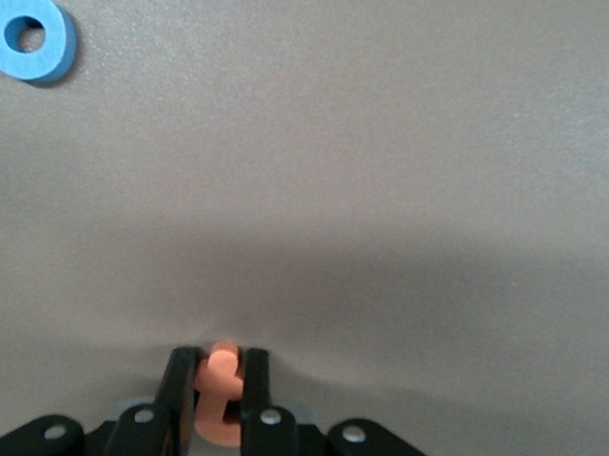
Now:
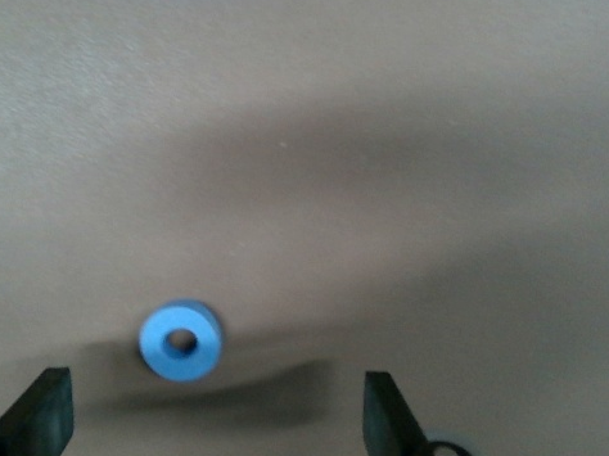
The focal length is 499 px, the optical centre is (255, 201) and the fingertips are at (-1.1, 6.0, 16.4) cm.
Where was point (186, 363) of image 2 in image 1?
[21, 57]
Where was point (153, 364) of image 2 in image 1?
out of view
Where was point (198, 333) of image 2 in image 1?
[48, 30]
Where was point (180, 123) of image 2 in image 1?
out of view
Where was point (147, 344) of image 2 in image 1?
out of view
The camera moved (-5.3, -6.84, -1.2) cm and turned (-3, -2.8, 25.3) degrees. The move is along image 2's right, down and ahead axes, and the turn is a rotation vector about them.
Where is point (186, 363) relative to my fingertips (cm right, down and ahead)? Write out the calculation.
In image 1: (21, 57)
Lens distortion: small
Without the rotation = (21, 57) rotated by (3, 2.8, -25.3) degrees = (3, 141)
Parallax in y = 141 - 363 = -222 px
Pixels from centre = 141 - 201 = -60 px
Depth = (focal length * move down - pixels from centre * move ahead) / parallax = (499 * (-6.84) - (-60) * (-1.2)) / (-222) = (-3413.16 - 72) / (-222) = -3485.16 / (-222) = 15.7 cm
Right of the camera = (x - centre x) * depth / focal length = (186 - 255) * 15.7 / 499 = -2.2 cm
Down from the camera = (y - centre y) * depth / focal length = (363 - 201) * 15.7 / 499 = 5.1 cm
Offset = (right, down, depth) - fingertips = (-2.2, 5.1, 15.7) - (-1.1, 6.0, 16.4) = (-1.1, -0.9, -0.7) cm
If I closed now, would that point be between the fingertips? yes
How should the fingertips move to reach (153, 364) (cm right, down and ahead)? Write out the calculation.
In image 1: out of view, so can't triangulate
Estimated depth ≈ 15.8 cm
Right of the camera = (x - centre x) * depth / focal length = (153 - 255) * 15.8 / 499 = -3.2 cm
Down from the camera = (y - centre y) * depth / focal length = (364 - 201) * 15.8 / 499 = 5.2 cm
Offset = (right, down, depth) - fingertips = (-3.2, 5.2, 15.8) - (-1.1, 6.0, 16.4) = (-2.1, -0.8, -0.6) cm
If I closed now, would that point be between the fingertips? maybe
